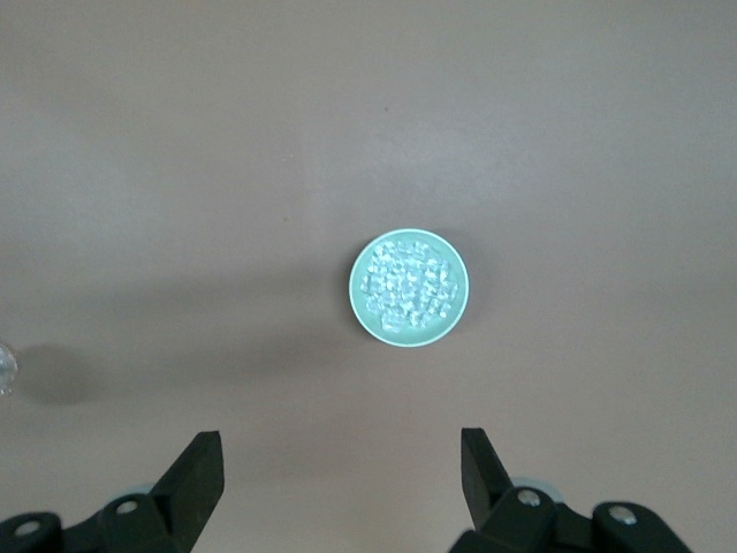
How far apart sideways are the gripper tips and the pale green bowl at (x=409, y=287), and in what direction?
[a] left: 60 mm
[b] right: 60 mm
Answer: b
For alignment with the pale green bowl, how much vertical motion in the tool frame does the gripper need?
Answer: up: 6 mm
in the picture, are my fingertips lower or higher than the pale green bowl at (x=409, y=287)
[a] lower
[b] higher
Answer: a
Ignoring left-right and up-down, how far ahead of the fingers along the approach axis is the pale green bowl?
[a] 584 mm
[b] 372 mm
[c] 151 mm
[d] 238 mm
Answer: b
